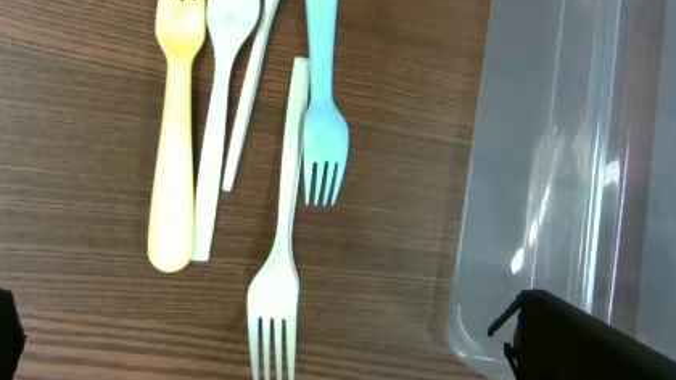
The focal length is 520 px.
required lateral move for the container at pixel [591, 115] - Right
forward reach from the fingertips to the container at pixel [591, 115] - 13.4cm
